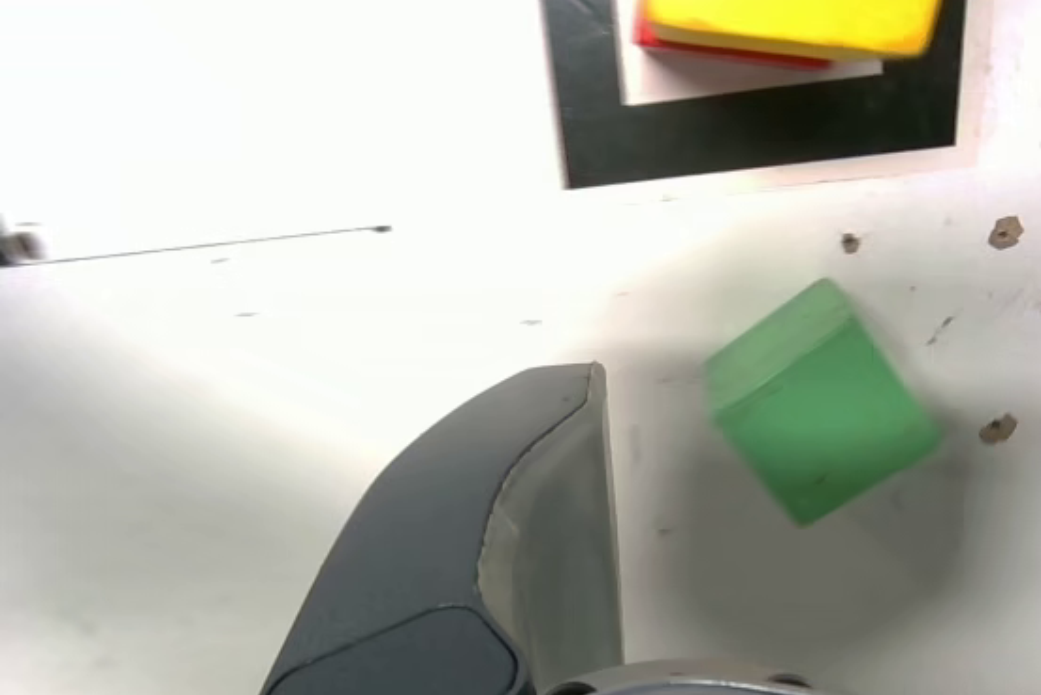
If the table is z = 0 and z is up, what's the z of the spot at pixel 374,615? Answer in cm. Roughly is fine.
Around 14 cm.
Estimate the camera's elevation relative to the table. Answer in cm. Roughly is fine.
Around 20 cm.
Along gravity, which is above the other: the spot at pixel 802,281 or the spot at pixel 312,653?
The spot at pixel 312,653.
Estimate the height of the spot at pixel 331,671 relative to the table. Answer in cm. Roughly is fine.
Around 15 cm.
